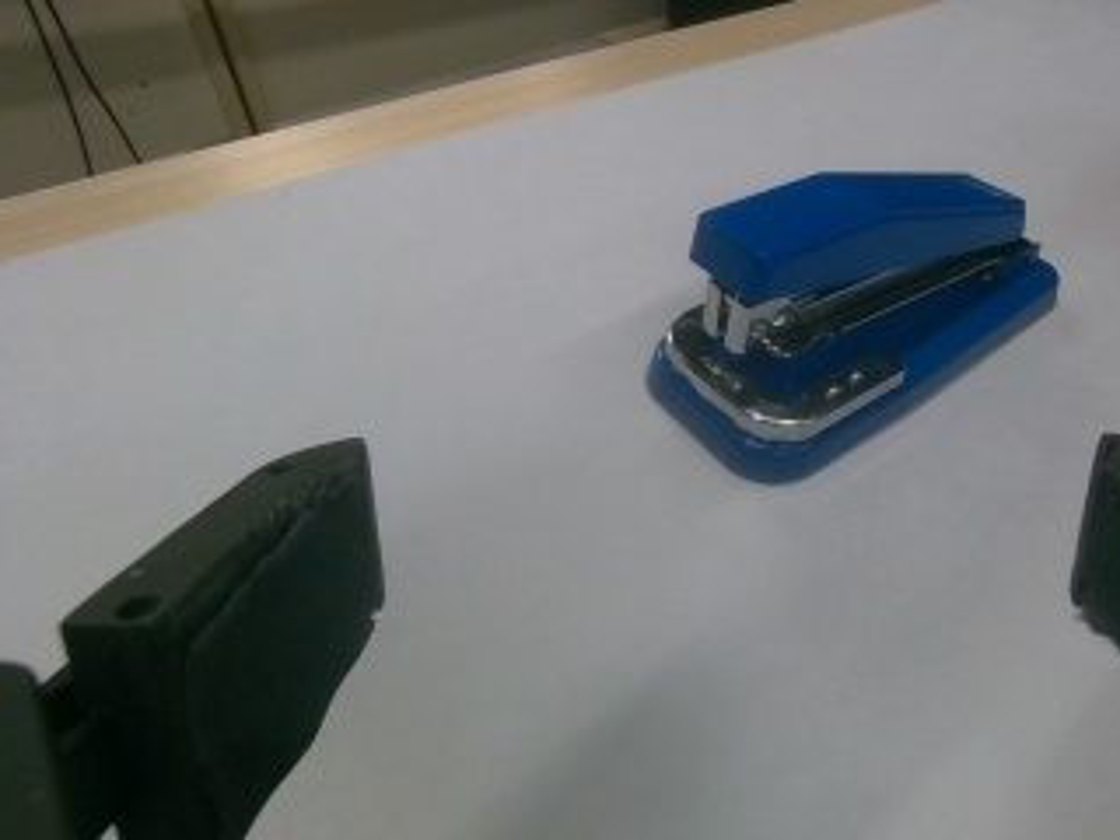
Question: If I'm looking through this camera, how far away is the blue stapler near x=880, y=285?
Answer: About 0.208 meters

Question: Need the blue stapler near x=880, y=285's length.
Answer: About 0.115 meters

